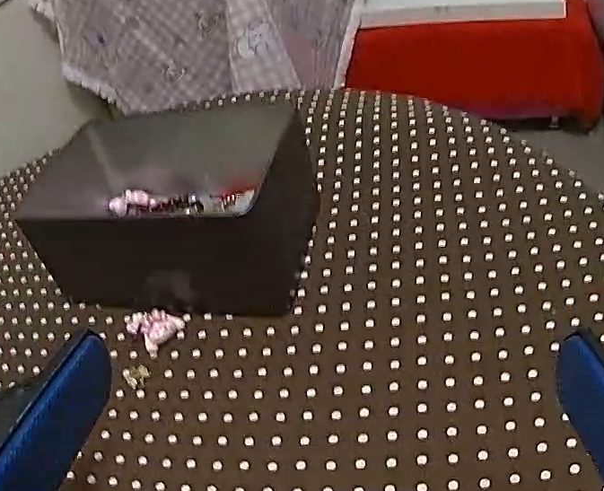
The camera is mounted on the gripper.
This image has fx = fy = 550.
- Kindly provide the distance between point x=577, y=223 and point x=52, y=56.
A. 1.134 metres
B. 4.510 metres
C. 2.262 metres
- A. 1.134 metres
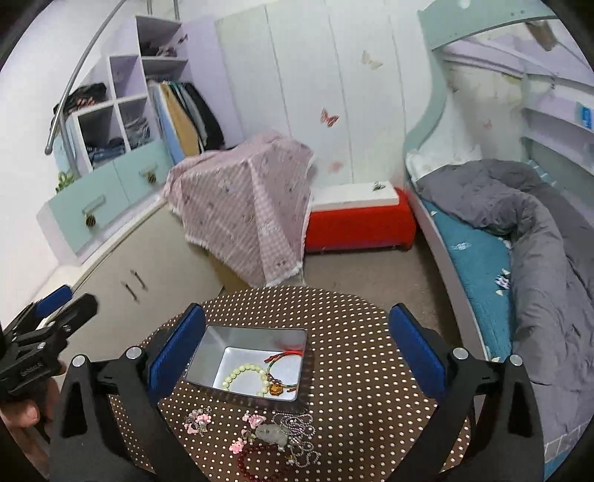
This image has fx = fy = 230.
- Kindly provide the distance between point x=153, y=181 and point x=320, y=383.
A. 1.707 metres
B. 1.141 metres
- B. 1.141 metres
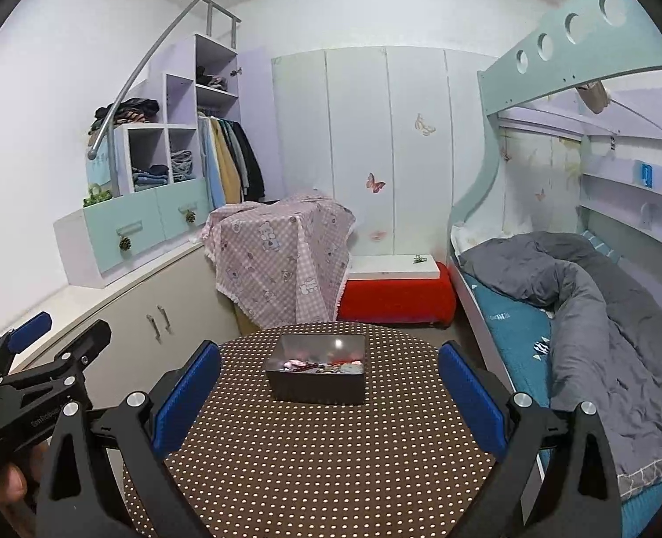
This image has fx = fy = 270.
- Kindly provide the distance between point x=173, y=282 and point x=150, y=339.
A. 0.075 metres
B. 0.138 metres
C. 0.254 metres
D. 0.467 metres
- C. 0.254 metres
